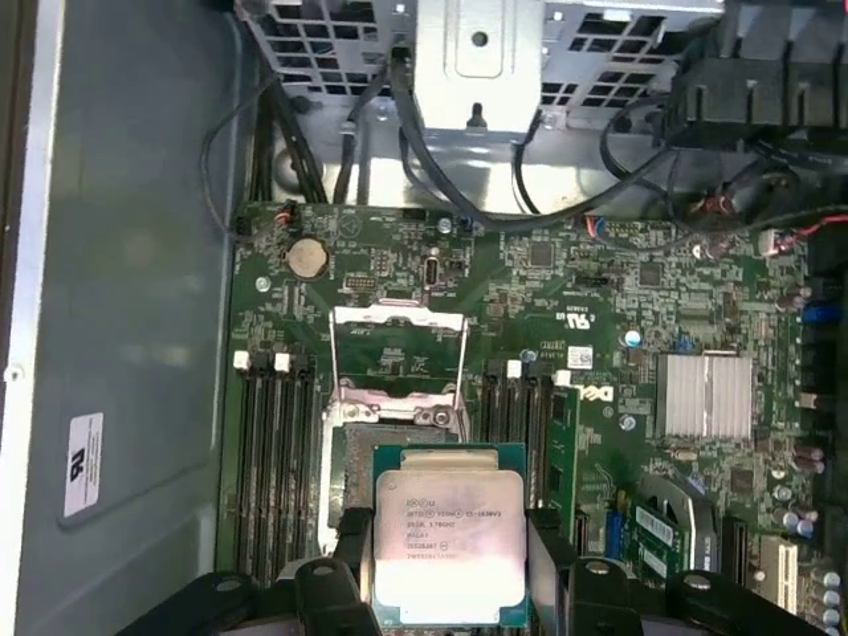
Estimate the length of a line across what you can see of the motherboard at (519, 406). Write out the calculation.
Physical size ~ 30.6 cm
Opposite edges: (226, 385), (811, 428)
Apparent size = sqrt((811 - 226)**2 + (428 - 385)**2) = 587 px
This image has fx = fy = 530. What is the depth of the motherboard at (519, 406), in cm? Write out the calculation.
Depth = focal length * physical size / apparent size = 530 * 30.6 / 587 = 27.6 cm
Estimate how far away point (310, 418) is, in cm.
27.3
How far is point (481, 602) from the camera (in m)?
0.15
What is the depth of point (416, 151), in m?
0.22
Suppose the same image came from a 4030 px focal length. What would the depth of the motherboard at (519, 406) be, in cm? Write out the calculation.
Depth = focal length * physical size / apparent size = 4030 * 30.6 / 587 = 210.1 cm
